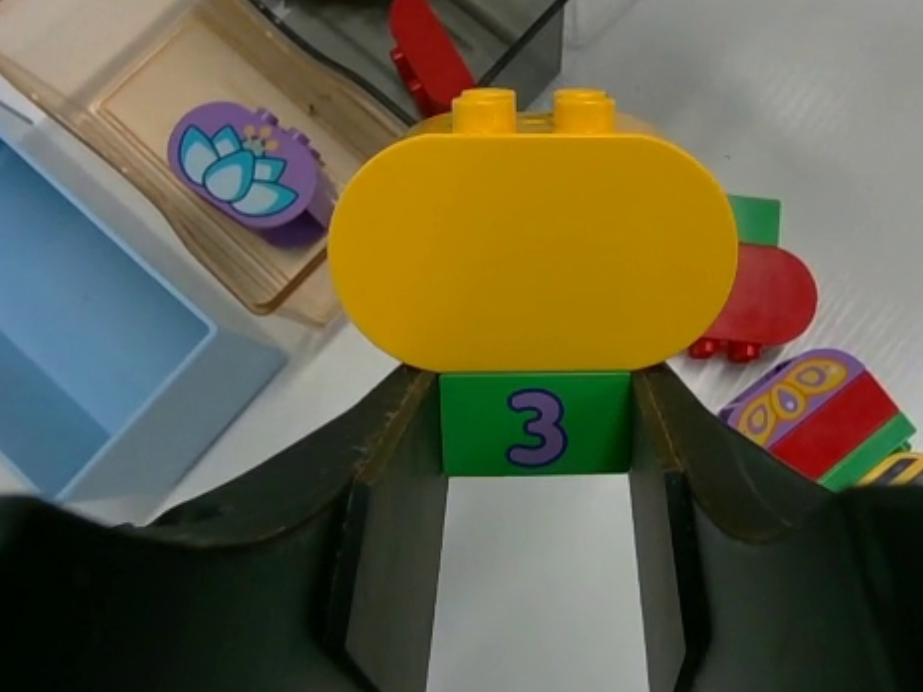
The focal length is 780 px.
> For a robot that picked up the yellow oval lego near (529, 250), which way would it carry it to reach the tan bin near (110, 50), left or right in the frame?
left
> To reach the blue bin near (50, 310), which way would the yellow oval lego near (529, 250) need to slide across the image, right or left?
left
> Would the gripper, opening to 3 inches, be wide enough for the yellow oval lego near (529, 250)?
yes
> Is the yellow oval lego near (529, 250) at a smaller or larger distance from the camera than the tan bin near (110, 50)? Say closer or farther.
closer
